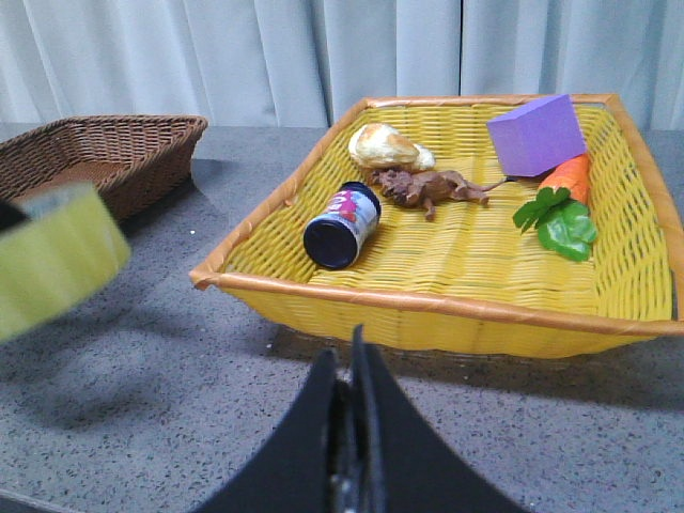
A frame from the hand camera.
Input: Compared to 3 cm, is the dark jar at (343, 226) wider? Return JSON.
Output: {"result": true}
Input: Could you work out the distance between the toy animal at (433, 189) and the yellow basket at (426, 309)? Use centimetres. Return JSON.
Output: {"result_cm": 24.4}
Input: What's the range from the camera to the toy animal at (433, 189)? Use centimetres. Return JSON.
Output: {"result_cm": 51.2}
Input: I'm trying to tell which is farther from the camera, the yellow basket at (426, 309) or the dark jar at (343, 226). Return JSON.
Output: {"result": "dark jar"}
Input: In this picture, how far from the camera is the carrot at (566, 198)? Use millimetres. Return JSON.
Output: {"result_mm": 442}
